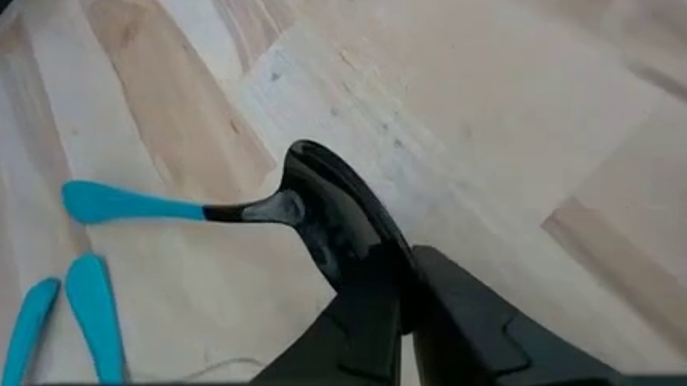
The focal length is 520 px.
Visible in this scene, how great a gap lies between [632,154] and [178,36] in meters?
0.205

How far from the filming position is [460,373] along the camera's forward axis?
7.0 cm

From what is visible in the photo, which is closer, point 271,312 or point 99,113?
point 271,312

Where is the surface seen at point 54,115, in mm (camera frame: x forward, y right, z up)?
(292, -158, 42)

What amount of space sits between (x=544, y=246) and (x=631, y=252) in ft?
0.062

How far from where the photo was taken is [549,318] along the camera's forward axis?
0.119m

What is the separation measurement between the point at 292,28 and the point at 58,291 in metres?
0.147

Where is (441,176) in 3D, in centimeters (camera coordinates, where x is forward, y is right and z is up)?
(14.7, 2.7, 0.5)

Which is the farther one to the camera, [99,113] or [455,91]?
[99,113]

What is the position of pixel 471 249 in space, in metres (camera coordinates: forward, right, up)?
(0.135, 0.033, -0.015)

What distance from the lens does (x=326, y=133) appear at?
0.577 ft

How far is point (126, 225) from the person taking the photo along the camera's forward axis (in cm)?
21.9

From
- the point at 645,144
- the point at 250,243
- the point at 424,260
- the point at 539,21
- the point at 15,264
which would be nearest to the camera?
the point at 424,260

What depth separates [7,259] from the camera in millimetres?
263

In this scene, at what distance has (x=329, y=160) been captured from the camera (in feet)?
0.386

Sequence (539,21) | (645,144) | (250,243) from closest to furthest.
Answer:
(645,144), (539,21), (250,243)

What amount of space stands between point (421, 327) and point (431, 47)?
10.2 centimetres

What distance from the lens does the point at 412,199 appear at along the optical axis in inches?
5.89

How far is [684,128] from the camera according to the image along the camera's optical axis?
0.383ft

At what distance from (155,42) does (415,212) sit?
0.177 m

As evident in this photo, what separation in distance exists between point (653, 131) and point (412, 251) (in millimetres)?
68

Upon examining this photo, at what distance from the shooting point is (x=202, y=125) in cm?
21.5
